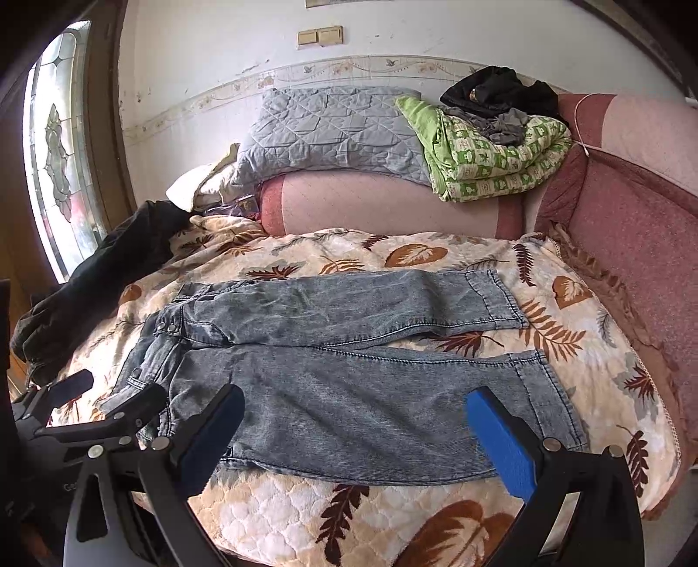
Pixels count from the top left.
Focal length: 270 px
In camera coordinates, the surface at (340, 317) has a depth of 402 mm.
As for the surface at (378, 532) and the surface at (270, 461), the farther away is the surface at (270, 461).
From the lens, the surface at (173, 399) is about 261 mm away.
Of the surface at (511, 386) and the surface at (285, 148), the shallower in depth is the surface at (511, 386).
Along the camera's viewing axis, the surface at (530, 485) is 55 mm out.
